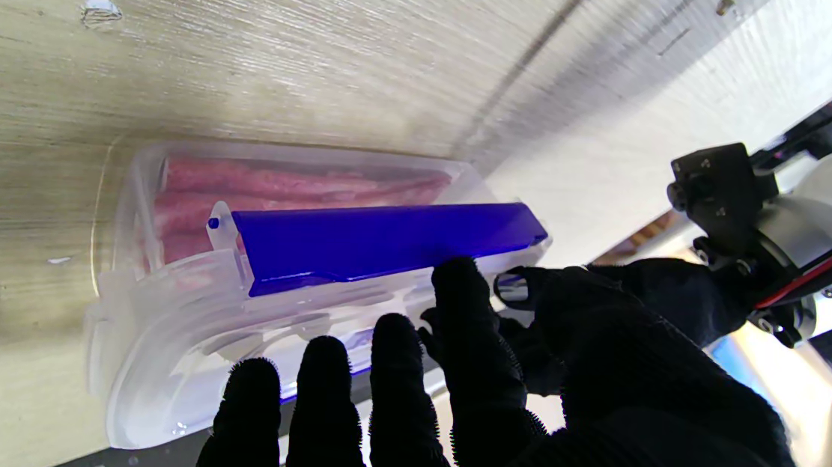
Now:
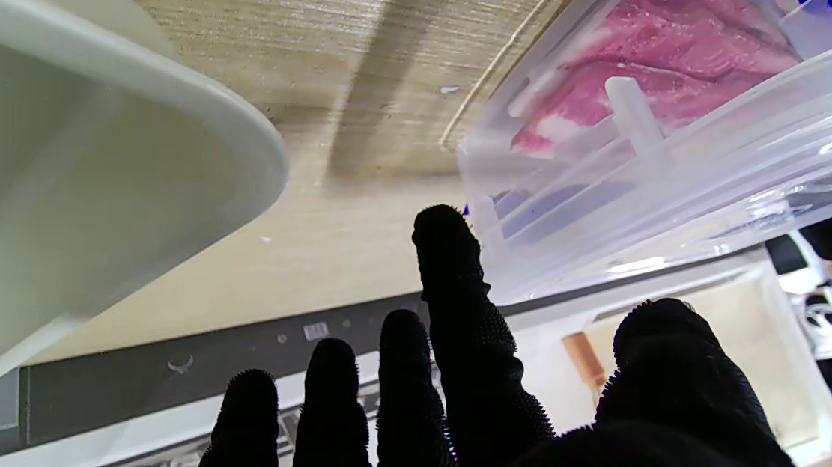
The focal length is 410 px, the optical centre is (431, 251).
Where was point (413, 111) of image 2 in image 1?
[31, 279]
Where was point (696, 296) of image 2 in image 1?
hidden
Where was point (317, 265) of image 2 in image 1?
[41, 413]
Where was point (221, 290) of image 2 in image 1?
out of view
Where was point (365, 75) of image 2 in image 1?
out of view
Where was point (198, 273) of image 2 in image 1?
out of view
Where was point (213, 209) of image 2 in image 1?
out of view
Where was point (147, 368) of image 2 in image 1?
out of view
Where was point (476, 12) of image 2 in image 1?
[28, 212]
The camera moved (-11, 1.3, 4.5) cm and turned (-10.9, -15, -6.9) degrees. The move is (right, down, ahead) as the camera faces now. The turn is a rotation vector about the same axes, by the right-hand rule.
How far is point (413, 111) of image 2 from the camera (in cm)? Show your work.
Same point in image 1: (31, 279)
Lens distortion: small
Corrected for the turn = (31, 279) rotated by (10.9, 15, 6.9) degrees = (201, 168)
Shift in x = 201 - 413 = -212 px
Pixels from centre = 201 - 431 = -230 px
Depth = (focal length * move right - pixels from centre * move ahead) / shift = (410 * (-11) - (-230) * 4.5) / (-212) = (-4510 - (-1035)) / (-212) = -3475 / (-212) = 16.4 cm
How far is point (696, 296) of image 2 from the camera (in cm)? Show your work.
Same point in image 1: hidden, so can't triangulate
Estimated depth: about 76.3 cm
